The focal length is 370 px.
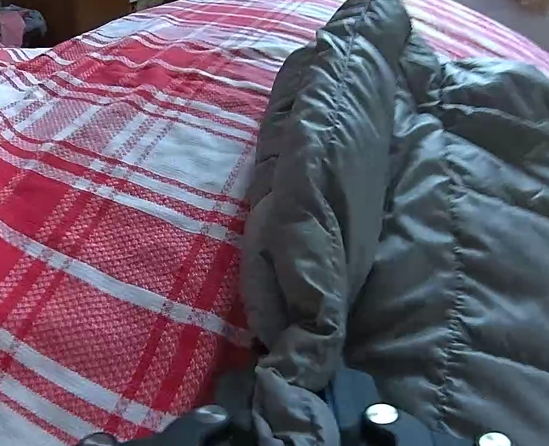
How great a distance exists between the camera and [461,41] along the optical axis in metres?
0.544

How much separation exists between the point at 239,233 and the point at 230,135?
7.4 cm

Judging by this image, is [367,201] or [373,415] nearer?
[373,415]

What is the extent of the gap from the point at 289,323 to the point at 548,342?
0.333 feet

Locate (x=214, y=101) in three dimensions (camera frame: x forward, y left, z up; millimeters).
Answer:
(228, 38, 77)

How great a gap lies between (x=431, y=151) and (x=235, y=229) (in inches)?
3.99

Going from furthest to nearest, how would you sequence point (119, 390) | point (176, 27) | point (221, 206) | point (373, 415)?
point (176, 27) → point (221, 206) → point (119, 390) → point (373, 415)

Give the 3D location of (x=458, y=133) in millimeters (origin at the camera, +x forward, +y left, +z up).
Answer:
(189, -102, 51)

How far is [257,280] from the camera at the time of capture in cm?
11.4

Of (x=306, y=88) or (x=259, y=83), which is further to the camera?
(x=259, y=83)

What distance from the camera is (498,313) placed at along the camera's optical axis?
0.387 feet

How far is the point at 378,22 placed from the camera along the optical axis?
191 millimetres

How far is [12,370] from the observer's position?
9.6 cm

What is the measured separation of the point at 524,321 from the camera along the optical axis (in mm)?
115

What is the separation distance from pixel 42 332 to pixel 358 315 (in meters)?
0.111

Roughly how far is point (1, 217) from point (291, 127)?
0.132 metres

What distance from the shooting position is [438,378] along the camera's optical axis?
10.6 centimetres

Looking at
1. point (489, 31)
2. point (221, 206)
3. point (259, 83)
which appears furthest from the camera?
point (489, 31)

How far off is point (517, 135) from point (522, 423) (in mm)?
156

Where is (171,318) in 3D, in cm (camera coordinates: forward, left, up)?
(12.4, 3.6, -3.3)

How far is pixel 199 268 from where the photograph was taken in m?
0.141

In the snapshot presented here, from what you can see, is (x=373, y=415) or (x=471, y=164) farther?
(x=471, y=164)

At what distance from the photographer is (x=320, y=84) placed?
0.474 feet
